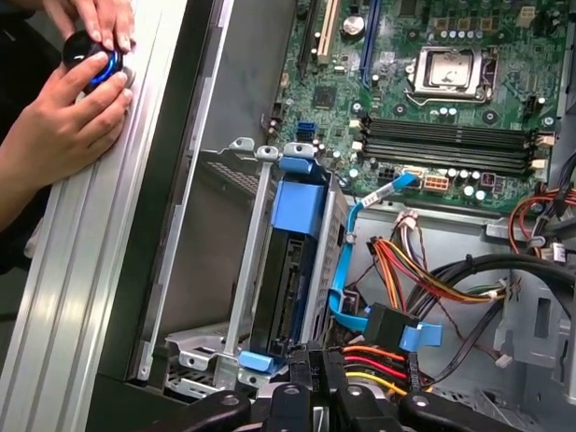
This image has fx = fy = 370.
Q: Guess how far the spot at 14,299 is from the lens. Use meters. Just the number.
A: 1.357
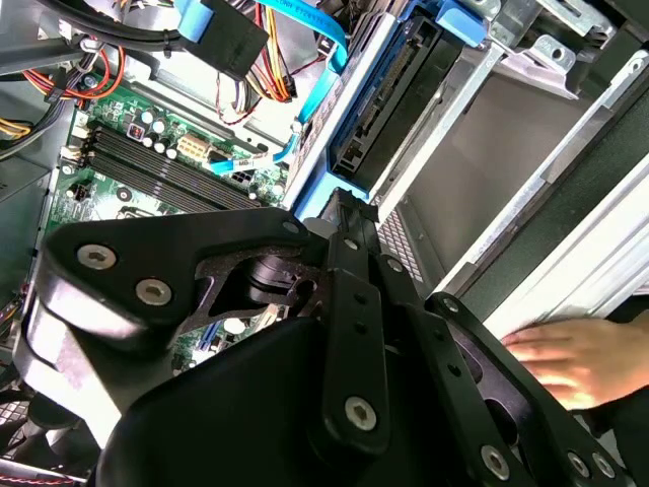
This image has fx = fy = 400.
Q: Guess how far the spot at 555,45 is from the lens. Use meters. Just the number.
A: 0.142
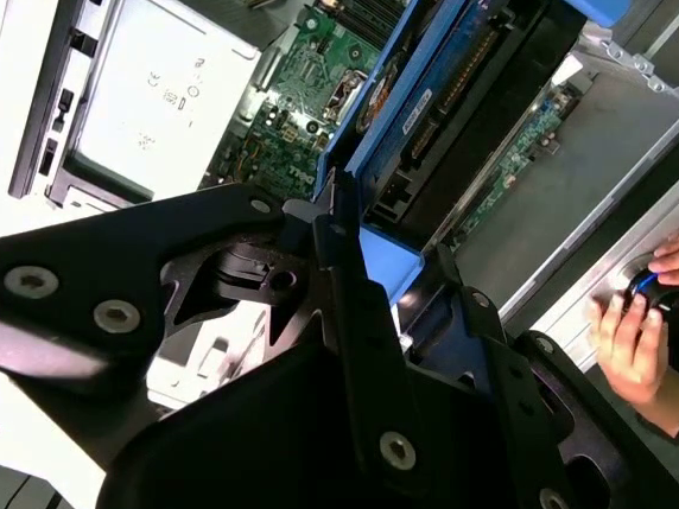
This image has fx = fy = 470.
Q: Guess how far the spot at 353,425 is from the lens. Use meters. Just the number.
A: 0.066
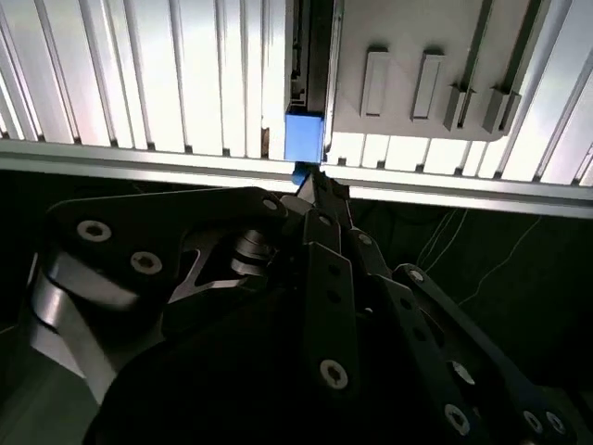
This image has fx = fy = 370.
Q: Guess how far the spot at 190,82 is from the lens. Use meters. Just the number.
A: 0.344
